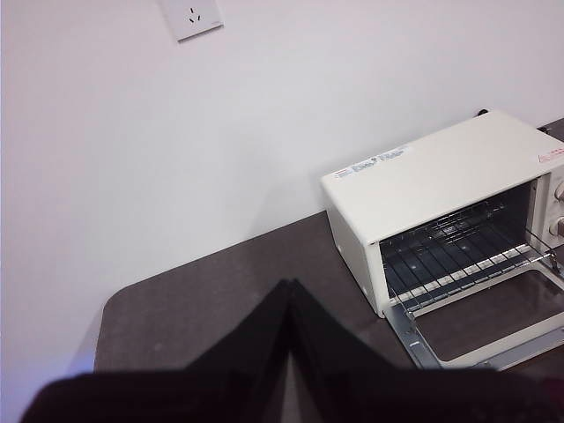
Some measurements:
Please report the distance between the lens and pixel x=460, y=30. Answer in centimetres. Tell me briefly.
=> Approximately 84cm.
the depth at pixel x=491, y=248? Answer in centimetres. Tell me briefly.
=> The camera is 71cm from pixel x=491, y=248.
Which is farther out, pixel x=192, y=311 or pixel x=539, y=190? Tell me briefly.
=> Pixel x=192, y=311 is the farther one.
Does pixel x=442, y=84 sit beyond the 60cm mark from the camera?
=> yes
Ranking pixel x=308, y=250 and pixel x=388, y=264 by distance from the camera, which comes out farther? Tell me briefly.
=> Farther: pixel x=308, y=250
